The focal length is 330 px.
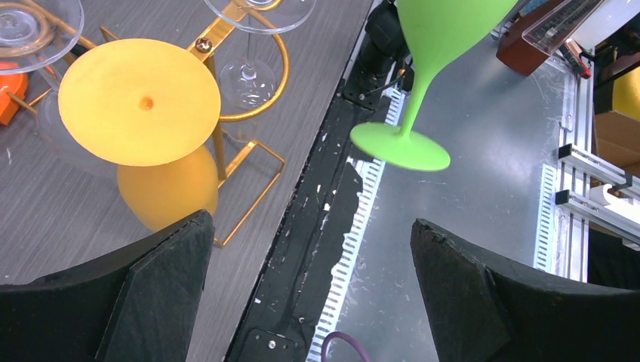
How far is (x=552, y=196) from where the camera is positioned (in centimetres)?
67.2

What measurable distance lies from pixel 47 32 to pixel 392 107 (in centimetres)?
54.4

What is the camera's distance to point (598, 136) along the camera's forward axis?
1.380 metres

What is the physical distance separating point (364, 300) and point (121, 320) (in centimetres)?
46.7

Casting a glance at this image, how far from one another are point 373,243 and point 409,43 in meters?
0.382

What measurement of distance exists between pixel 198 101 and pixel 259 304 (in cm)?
36.4

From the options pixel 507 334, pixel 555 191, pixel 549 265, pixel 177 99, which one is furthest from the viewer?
pixel 555 191

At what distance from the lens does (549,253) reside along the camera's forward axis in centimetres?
62.6

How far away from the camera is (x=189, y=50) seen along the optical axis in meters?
0.187

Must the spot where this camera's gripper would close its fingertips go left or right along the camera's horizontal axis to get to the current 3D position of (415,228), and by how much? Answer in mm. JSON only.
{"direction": "right", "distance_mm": 45}

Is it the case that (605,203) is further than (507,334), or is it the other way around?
(605,203)

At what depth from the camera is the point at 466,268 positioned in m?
0.094

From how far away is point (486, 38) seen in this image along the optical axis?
2.493 feet

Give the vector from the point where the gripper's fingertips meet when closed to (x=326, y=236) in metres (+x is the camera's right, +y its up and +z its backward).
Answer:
(0.013, -0.068, -0.369)

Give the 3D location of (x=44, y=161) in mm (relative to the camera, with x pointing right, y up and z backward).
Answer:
(-381, 29, -445)

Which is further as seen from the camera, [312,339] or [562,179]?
[562,179]

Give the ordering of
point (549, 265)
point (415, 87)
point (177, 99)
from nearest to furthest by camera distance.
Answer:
point (177, 99), point (415, 87), point (549, 265)

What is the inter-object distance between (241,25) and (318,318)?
41.0cm

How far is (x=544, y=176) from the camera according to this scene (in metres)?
0.682

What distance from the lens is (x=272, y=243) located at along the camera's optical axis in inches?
19.61

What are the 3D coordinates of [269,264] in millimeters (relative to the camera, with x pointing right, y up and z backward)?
(-76, -123, -486)

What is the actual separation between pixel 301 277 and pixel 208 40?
379 millimetres

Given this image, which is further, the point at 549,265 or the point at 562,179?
the point at 562,179

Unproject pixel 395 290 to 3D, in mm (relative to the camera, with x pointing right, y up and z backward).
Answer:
(122, -175, -522)

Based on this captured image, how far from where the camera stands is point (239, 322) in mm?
458

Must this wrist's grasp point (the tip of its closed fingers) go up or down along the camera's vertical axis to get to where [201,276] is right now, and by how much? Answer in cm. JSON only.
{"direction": "down", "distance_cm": 2.0}

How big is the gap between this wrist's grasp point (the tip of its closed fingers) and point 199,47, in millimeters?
124
